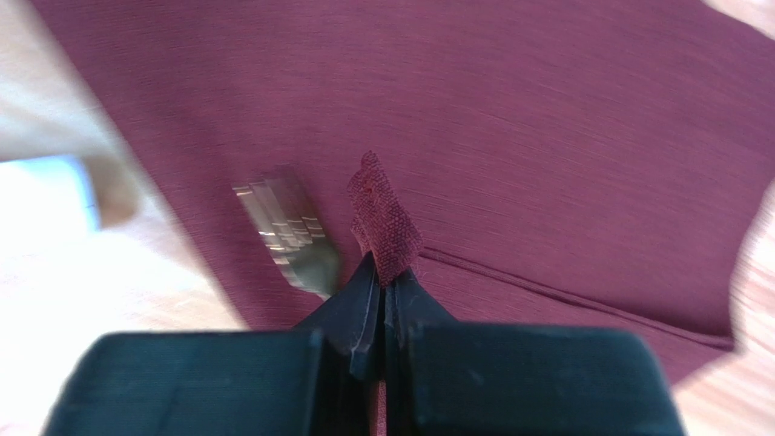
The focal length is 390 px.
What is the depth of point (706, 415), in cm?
26.8
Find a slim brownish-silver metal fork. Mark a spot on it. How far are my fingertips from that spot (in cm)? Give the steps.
Where the fingertips would meet: at (381, 261), depth ≈ 14.9 cm
Slim brownish-silver metal fork: at (273, 197), depth ≈ 16.2 cm
Forward = object depth − fingertip depth = 16.2 − 14.9 = 1.3 cm
Right of the fingertips ≈ -4.5 cm
Down from the fingertips ≈ -2.5 cm
Distance = √(forward² + right² + down²) = √(1.3² + (-4.5)² + (-2.5)²) = 5.3 cm
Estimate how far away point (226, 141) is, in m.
0.153
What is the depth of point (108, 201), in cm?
14.7
